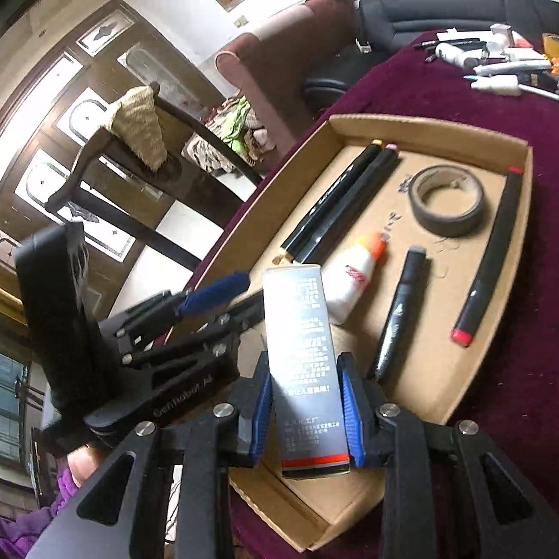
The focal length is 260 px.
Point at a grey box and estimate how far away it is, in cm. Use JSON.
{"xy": [303, 352], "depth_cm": 10.4}
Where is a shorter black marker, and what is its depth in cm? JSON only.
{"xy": [402, 314], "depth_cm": 14.8}
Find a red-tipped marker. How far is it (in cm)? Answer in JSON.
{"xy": [492, 258], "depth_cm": 13.4}
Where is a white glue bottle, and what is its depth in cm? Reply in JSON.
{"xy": [352, 279], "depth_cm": 16.0}
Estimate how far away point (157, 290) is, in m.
1.906
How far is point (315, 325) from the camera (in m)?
0.109
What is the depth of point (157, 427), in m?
0.064
